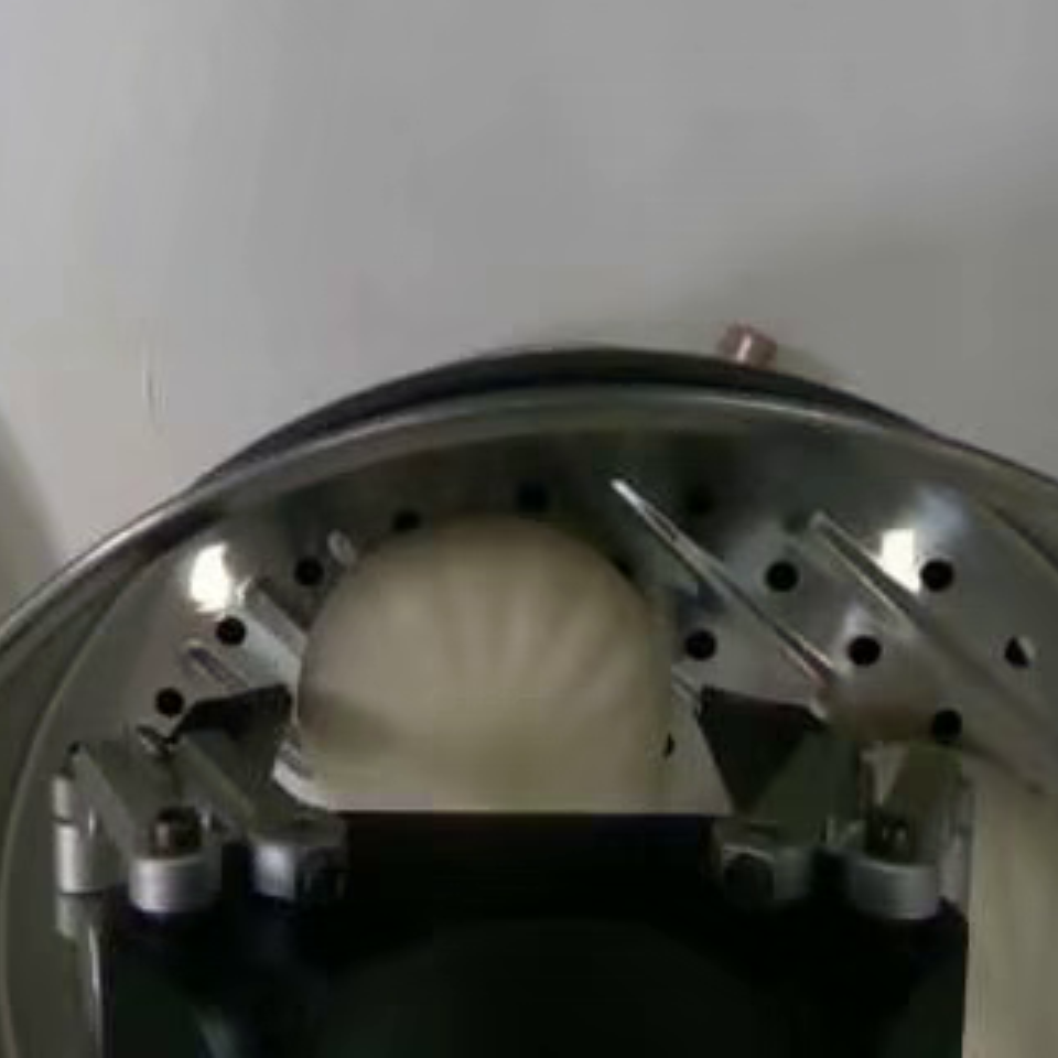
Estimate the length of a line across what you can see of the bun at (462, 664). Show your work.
Real size ≈ 7.9 cm
Opposite edges: (305, 664), (669, 664)
Size in pixels = 669 − 305 = 364 px
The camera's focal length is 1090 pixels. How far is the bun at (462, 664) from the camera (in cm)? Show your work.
Distance from the camera = focal length × real size / size in pixels = 1090 × 7.9 / 364 = 23.7 cm
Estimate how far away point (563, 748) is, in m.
0.226
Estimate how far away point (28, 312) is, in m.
0.385
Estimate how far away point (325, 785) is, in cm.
22.9
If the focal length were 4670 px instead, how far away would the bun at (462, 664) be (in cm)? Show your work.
Distance from the camera = focal length × real size / size in pixels = 4670 × 7.9 / 364 = 101.4 cm
